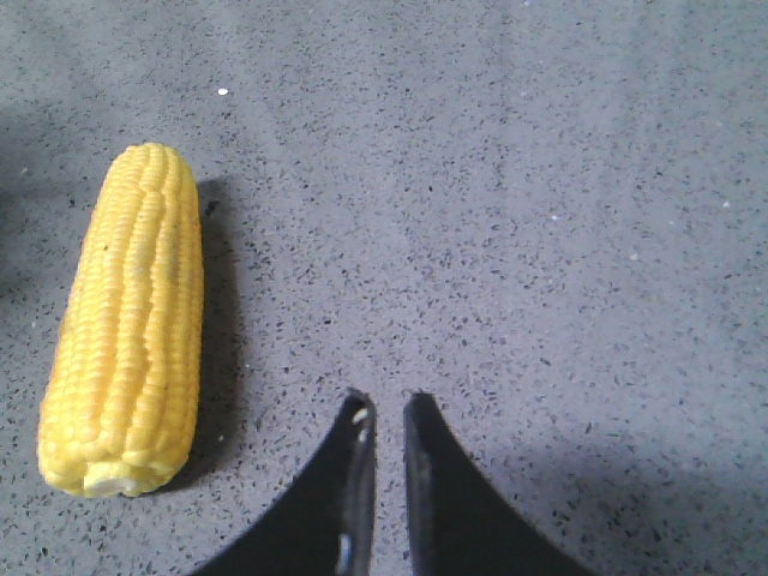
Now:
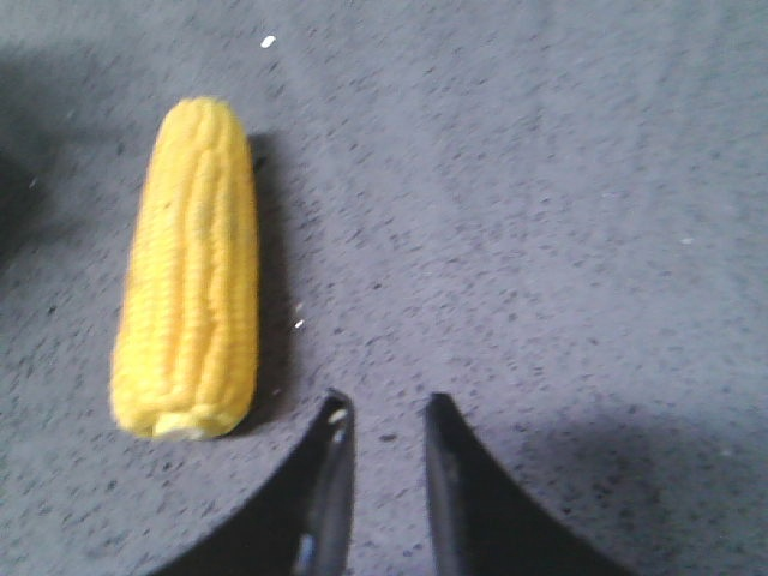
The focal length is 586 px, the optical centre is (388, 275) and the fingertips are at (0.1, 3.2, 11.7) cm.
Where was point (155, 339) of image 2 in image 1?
[84, 383]
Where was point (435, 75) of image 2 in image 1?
[385, 114]
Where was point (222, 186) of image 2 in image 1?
[164, 227]
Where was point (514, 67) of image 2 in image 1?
[462, 103]
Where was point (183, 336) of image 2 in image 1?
[113, 378]
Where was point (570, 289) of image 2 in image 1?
[522, 311]
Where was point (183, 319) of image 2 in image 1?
[114, 361]
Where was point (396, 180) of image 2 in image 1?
[348, 215]
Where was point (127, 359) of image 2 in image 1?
[54, 406]
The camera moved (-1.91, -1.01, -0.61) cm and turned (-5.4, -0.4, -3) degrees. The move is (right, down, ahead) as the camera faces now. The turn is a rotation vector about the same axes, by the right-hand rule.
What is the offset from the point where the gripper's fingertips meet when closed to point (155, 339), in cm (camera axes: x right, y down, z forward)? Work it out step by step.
Match in image 1: (84, 383)
Lens distortion: small
Corrected for the turn = (84, 383) rotated by (5.4, 0.4, 3) degrees = (89, 311)
Parallax in x = 89 − 155 = -66 px
Pixels from centre = 89 − 388 = -299 px
Depth = (focal length × move right − pixels from centre × move ahead) / parallax = (586 × (-1.91) − (-299) × (-0.61)) / (-66) = (-1119.26 − 182.39) / (-66) = -1301.65 / (-66) = 19.7 cm
Right of the camera = (x − centre x) × depth / focal length = (155 − 388) × 19.7 / 586 = -7.8 cm
Down from the camera = (y − centre y) × depth / focal length = (339 − 275) × 19.7 / 586 = 2.2 cm
From the fingertips = (right, down, depth) − fingertips = (-7.8, 2.2, 19.7) − (0.1, 3.2, 11.7) = (-7.9, -1.0, 8.0) cm
If I closed now, would that point be between the fingertips? no
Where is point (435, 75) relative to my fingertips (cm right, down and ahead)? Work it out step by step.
Match in image 1: (385, 114)
Lens distortion: small
Corrected for the turn = (385, 114) rotated by (5.4, 0.4, 3) degrees = (399, 53)
Parallax in x = 399 − 435 = -36 px
Pixels from centre = 399 − 388 = 11 px
Depth = (focal length × move right − pixels from centre × move ahead) / parallax = (586 × (-1.91) − 11 × (-0.61)) / (-36) = (-1119.26 − (-6.71)) / (-36) = -1112.55 / (-36) = 30.9 cm
Right of the camera = (x − centre x) × depth / focal length = (435 − 388) × 30.9 / 586 = 2.5 cm
Down from the camera = (y − centre y) × depth / focal length = (75 − 275) × 30.9 / 586 = -10.5 cm
From the fingertips = (right, down, depth) − fingertips = (2.5, -10.5, 30.9) − (0.1, 3.2, 11.7) = (2.4, -13.7, 19.2) cm
If I closed now, would that point be between the fingertips? no
